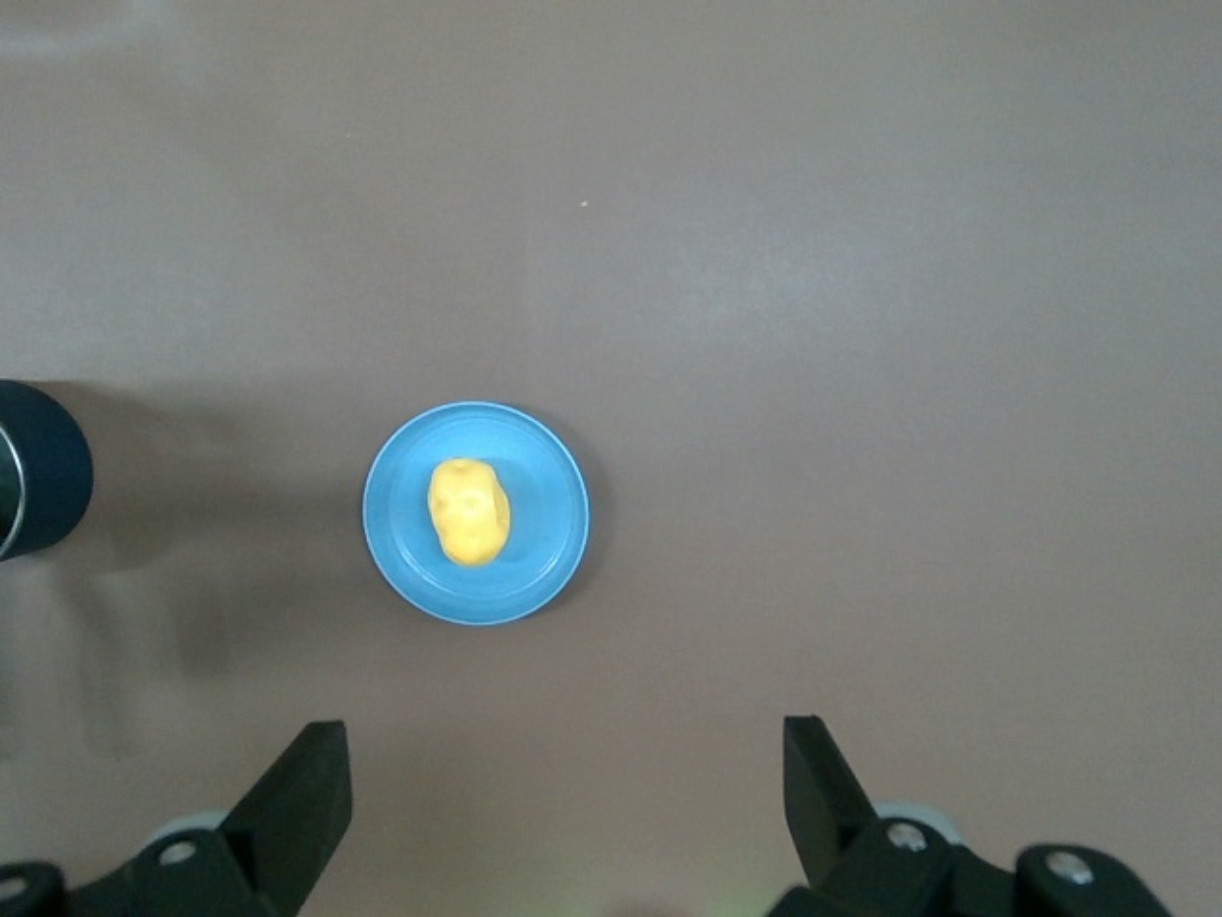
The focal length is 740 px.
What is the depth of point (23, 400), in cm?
61.7
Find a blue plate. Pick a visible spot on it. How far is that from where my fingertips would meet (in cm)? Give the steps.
Where the fingertips would meet: pixel (566, 730), depth ≈ 16.4 cm
Blue plate: pixel (510, 587), depth ≈ 65.5 cm
Ahead = object depth - fingertip depth = 65.5 - 16.4 = 49.1 cm
Right of the fingertips ≈ -8.2 cm
Down from the fingertips ≈ 5.2 cm
Straight-line distance = √(ahead² + right² + down²) = √(49.1² + (-8.2)² + 5.2²) = 50.1 cm
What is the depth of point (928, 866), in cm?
9.7
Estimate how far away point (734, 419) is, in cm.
64.6
